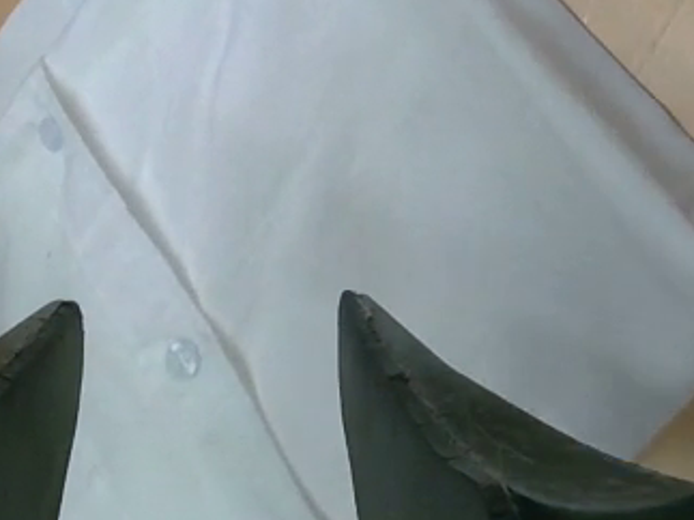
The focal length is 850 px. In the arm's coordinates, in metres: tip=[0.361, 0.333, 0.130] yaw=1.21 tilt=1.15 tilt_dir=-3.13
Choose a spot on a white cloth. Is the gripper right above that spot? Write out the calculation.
White cloth: pixel (284, 84)
Spot straight below the gripper: (450, 317)
Error right in the picture ≈ -0.031 m
Error up in the picture ≈ 0.062 m
Picture right, in the arm's axes = (cos(yaw), sin(yaw)) = (cos(1.21), sin(1.21)) = (0.353, 0.936)
Picture up, in the arm's axes = (-sin(yaw), cos(yaw)) = (-0.936, 0.353)
Move = error right × picture right + error up × picture up = -0.031 × (0.353, 0.936) + 0.062 × (-0.936, 0.353) = (-0.069, -0.007) m
Target = tip + move = (0.361, 0.333) + (-0.069, -0.007) = (0.292, 0.326) m
Distance to move = √((-0.069)² + (-0.007)²) = 0.069 m
Lined up (within 0.02 m)? 0.069 ≥ 0.02, so no
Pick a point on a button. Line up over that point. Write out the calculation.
Button: pixel (183, 357)
Spot straight below the gripper: (450, 317)
Error right in the picture ≈ -0.073 m
Error up in the picture ≈ -0.010 m
Picture right, in the arm's axes = (cos(yaw), sin(yaw)) = (cos(1.21), sin(1.21)) = (0.353, 0.936)
Picture up, in the arm's axes = (-sin(yaw), cos(yaw)) = (-0.936, 0.353)
Move = error right × picture right + error up × picture up = -0.073 × (0.353, 0.936) + (-0.010) × (-0.936, 0.353) = (-0.016, -0.072) m
Target = tip + move = (0.361, 0.333) + (-0.016, -0.072) = (0.345, 0.261) m
Distance to move = √((-0.016)² + (-0.072)²) = 0.074 m
Lined up to begin with (within 0.02 m)? 0.074 ≥ 0.02, so no
